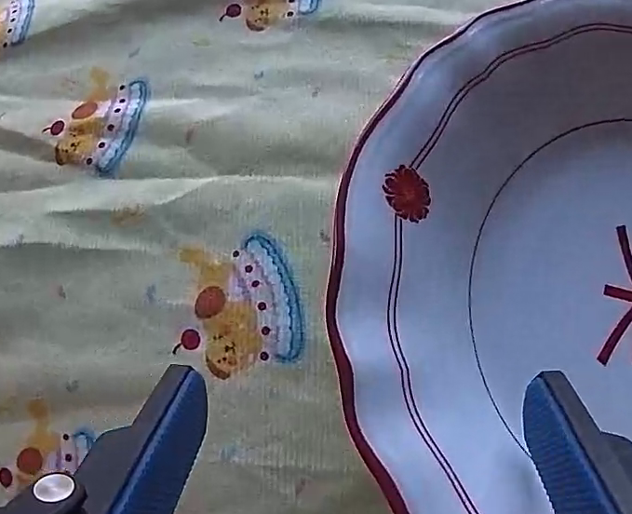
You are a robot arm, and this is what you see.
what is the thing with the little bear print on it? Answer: a patterned cloth
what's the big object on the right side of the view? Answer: a white plate
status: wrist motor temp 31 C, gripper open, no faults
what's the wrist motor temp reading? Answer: 31 C
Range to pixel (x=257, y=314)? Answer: Estimated at 15.2 centimeters.
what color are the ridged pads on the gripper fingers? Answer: The gripper pads are blue.
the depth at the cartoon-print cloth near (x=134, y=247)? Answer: Roughly 16.2 centimeters from the viewpoint.
